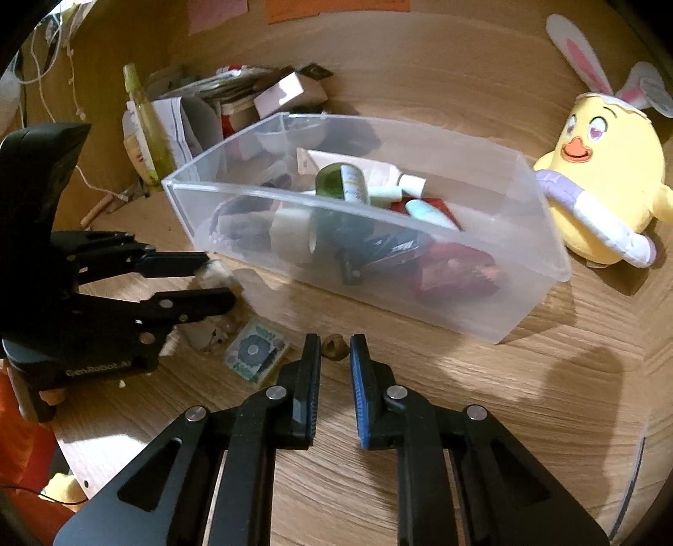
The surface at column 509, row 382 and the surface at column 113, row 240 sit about two hundred seventy-eight millimetres from each other.
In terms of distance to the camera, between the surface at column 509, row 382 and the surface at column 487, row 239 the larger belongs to the surface at column 487, row 239.
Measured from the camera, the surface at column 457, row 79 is two hundred sixteen millimetres away.
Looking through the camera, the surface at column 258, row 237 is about one hundred sixty-one millimetres away.
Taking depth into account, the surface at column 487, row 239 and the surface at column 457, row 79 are two hundred five millimetres apart.
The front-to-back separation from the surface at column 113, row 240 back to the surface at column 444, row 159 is seventy-three millimetres.
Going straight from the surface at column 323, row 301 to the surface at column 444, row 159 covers one hundred seventy-three millimetres.
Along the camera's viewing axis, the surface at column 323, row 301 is one hundred seventy-two millimetres out.
